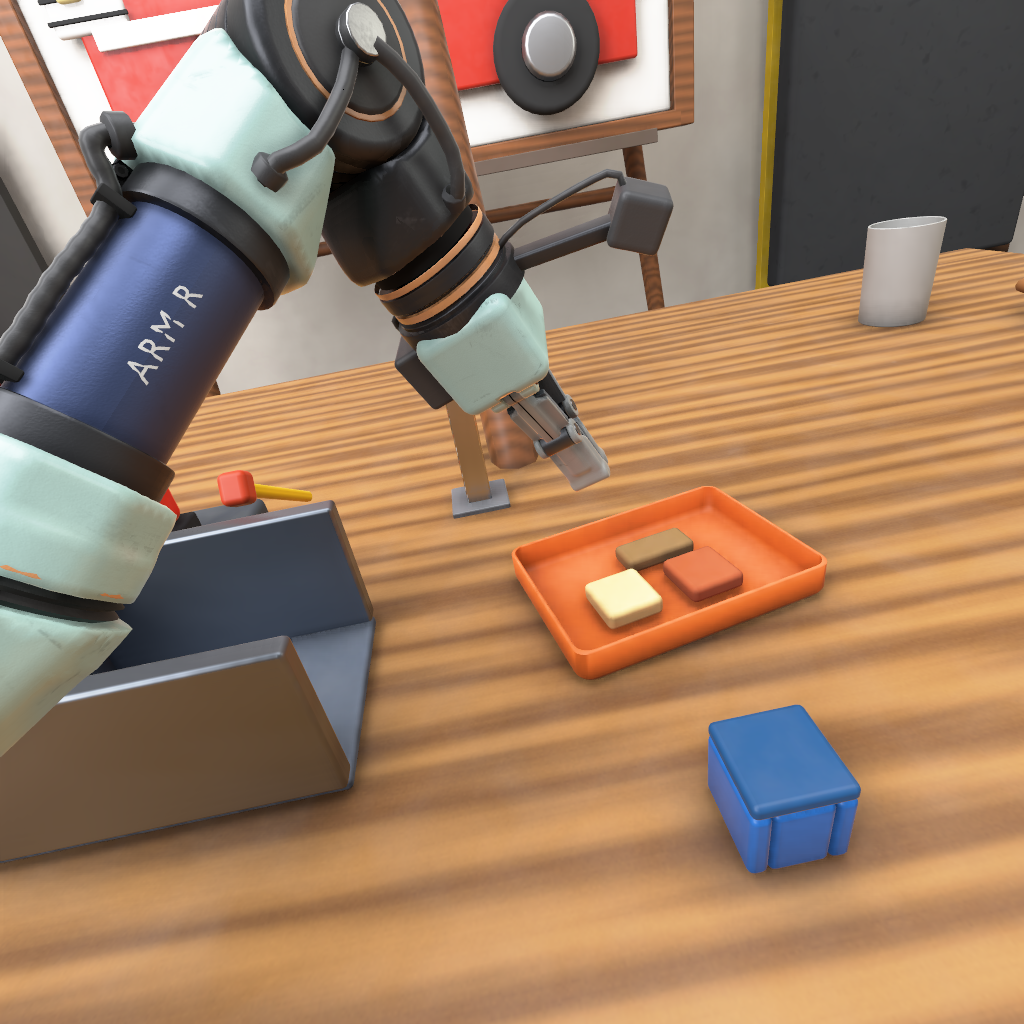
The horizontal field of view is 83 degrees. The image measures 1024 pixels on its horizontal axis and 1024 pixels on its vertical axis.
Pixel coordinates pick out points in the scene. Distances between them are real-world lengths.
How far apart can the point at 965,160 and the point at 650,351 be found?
2085mm

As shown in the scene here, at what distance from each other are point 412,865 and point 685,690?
0.559 ft

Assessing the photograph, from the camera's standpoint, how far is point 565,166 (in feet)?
6.927

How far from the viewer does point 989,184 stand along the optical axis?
210.7 cm

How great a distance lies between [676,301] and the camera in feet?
7.859

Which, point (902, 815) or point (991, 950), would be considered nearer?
point (991, 950)

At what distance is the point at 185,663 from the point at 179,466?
64.7cm

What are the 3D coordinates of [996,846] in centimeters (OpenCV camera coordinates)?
(19.9, 13.8, 23.5)

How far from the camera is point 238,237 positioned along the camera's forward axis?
0.187m

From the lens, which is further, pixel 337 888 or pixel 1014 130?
pixel 1014 130

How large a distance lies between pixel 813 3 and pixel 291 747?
2.506m

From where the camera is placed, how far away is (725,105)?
2.078 m

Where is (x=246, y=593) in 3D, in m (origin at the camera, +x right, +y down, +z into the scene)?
(-0.182, 0.056, 0.392)

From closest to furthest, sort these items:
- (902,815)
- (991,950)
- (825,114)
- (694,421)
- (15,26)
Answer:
(991,950), (902,815), (694,421), (15,26), (825,114)

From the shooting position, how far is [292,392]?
1052 mm

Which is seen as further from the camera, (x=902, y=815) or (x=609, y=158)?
(x=609, y=158)

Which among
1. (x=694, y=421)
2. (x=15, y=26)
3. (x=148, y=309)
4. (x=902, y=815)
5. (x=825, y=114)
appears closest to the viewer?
(x=148, y=309)

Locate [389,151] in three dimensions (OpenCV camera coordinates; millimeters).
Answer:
(-46, -136, 216)

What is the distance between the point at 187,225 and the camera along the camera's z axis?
18.2 centimetres

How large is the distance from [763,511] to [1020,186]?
265.1 cm

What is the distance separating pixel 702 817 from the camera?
0.868 ft

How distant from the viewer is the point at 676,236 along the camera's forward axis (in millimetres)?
2273

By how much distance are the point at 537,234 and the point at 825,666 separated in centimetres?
221.4
